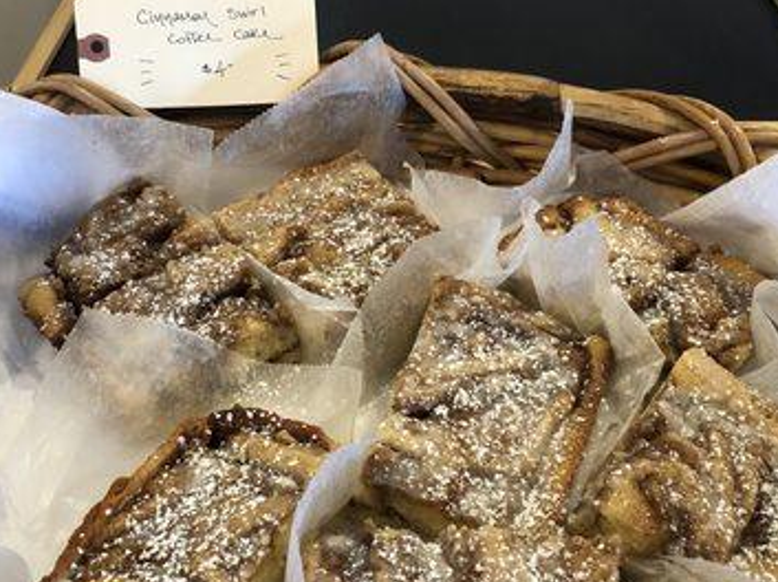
How far does the camera sit from the handwritten price card?
(1) 1.614 m
(2) 0.479 m
(3) 0.880 m
(3) 0.880 m
how far away is the surface at (x=523, y=294) from the camera in this shot
(1) 0.820 m
(2) 1.692 m
(3) 0.398 m
(1) 0.820 m
how far away is the surface at (x=124, y=419) from the camera in this shot
(1) 0.388 m
(2) 0.778 m
(3) 0.549 m
(2) 0.778 m
what is distance of the surface at (x=739, y=47) to the camera
(1) 0.312 m
(2) 1.795 m
(3) 1.002 m
(4) 0.559 m
(3) 1.002 m
I want to know how far the surface at (x=250, y=184) is from the camera.
(1) 0.454 m
(2) 0.884 m
(3) 3.341 m
(4) 1.718 m
(2) 0.884 m
